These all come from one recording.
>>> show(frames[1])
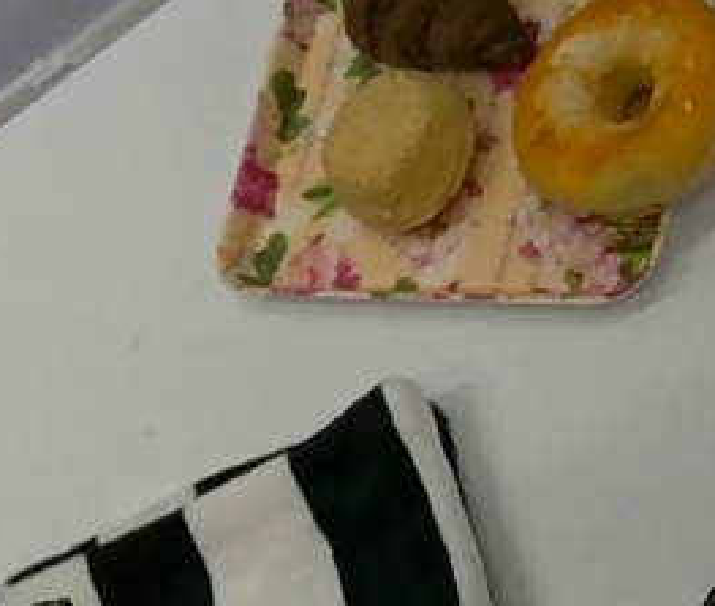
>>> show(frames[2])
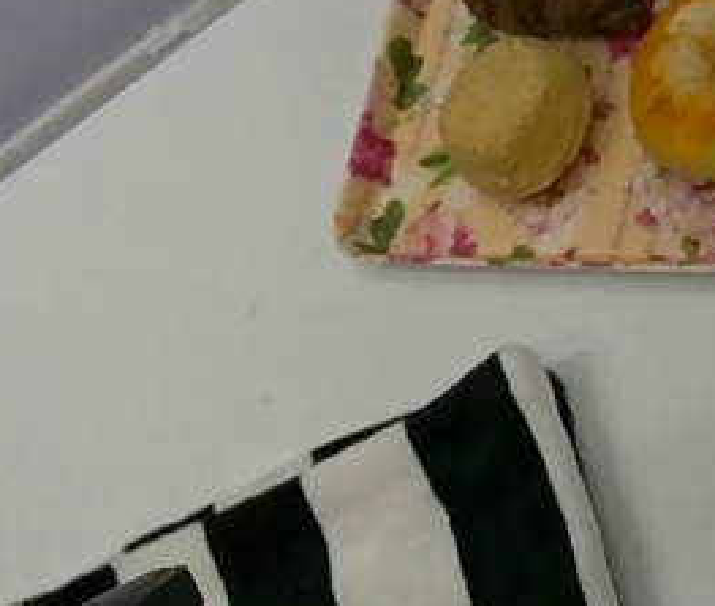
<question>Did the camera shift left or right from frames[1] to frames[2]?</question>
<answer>left</answer>
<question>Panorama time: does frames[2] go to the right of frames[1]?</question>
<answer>no</answer>
